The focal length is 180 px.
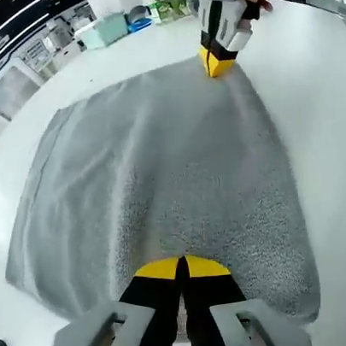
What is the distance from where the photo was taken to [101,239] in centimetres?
13.5

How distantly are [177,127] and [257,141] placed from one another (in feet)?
0.255

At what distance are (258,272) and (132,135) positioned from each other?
17.0cm

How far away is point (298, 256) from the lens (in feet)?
0.297

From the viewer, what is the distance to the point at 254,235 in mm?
108

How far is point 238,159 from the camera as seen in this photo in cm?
14.2

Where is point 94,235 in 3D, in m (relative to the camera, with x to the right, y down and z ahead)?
(-0.068, 0.053, 0.139)

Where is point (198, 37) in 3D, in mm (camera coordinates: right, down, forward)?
(51, -312, 330)

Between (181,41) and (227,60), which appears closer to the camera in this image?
(227,60)

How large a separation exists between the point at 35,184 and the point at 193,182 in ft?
0.795

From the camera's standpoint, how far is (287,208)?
0.110 meters

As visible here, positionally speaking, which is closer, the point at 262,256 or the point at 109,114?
the point at 262,256

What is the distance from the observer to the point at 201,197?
0.133 metres

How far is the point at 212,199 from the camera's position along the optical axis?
5.11 inches

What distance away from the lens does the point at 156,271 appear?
87 millimetres

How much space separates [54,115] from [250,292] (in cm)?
44.8

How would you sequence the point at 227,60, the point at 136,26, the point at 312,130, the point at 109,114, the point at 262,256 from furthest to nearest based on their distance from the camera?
the point at 136,26 → the point at 109,114 → the point at 227,60 → the point at 312,130 → the point at 262,256
